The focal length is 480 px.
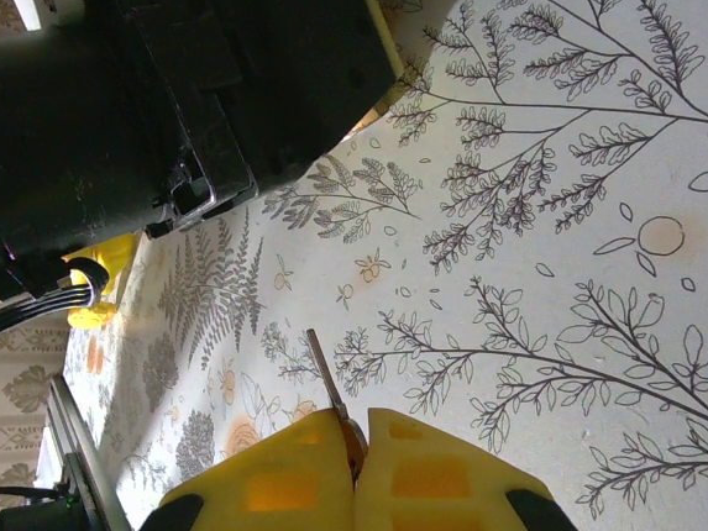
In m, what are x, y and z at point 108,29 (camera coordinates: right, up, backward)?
(-0.058, 0.056, -0.111)

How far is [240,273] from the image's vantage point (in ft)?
0.85

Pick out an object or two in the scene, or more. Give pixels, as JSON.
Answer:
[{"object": "key", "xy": [328, 384]}]

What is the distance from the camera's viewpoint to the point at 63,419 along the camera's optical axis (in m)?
0.59

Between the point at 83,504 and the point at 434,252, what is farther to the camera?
the point at 83,504

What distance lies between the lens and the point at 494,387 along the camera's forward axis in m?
0.13

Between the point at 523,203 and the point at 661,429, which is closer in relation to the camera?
the point at 661,429

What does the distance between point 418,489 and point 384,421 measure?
0.043 feet

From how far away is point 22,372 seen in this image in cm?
66.8

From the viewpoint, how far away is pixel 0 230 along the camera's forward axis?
4.03 inches

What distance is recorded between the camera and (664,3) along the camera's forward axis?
11.0cm

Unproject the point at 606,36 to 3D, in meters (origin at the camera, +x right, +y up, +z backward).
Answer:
(0.064, 0.058, -0.120)

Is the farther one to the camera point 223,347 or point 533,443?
point 223,347

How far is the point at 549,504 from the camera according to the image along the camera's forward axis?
6.2 centimetres

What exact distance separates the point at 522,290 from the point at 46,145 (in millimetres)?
121

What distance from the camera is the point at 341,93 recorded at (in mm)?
126

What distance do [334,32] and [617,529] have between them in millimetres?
137

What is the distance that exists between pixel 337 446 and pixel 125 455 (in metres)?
0.37
